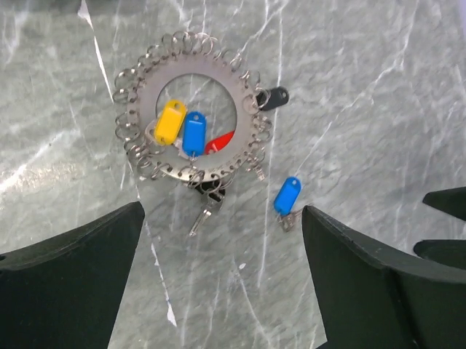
Query: If the blue tag at (287, 196)'s image x-coordinate (increasing rightward) were mistakenly reported using the red tag at (215, 145)'s, would the value be too small or too large?
Result: Too small.
Query: Suppose the frame were flipped horizontally; would the red tag at (215, 145) then be rightward of the blue tag at (287, 196)?
Result: Yes.
